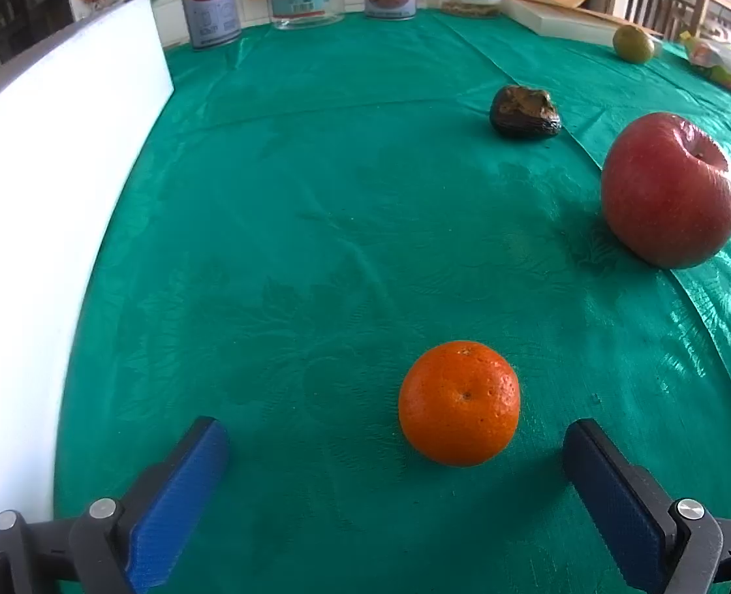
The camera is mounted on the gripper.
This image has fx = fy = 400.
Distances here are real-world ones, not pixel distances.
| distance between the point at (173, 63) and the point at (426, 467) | 18 inches |
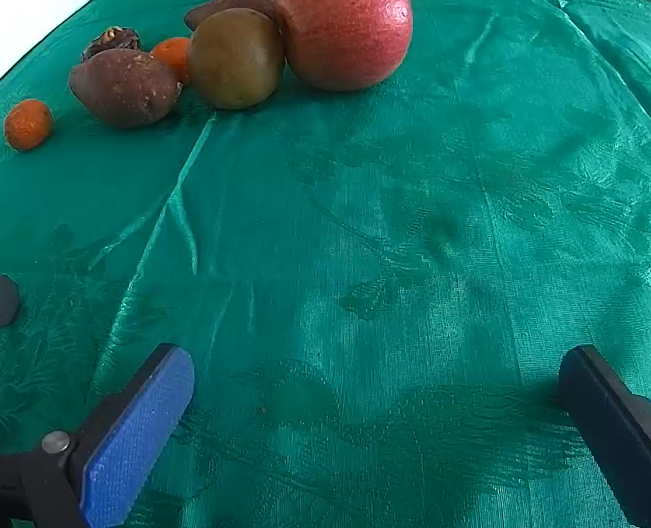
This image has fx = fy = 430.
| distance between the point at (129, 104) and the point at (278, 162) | 3 inches |
